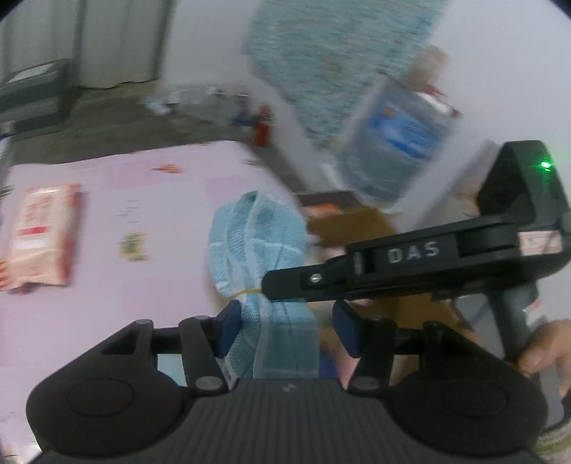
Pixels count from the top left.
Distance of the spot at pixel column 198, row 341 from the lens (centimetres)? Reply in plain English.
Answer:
Relative to the camera, the spot at pixel column 198, row 341 sits at a depth of 8 centimetres.
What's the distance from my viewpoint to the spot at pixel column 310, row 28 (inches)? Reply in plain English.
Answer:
The spot at pixel column 310, row 28 has a depth from the camera of 41 inches.
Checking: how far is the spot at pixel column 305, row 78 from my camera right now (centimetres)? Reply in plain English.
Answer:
The distance between the lens and the spot at pixel column 305, row 78 is 116 centimetres.
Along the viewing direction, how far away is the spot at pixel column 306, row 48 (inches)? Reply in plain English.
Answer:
In camera coordinates, the spot at pixel column 306, row 48 has a depth of 43 inches.
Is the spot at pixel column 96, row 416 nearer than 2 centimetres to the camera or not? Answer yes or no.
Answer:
No
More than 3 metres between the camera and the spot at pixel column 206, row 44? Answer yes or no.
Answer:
No
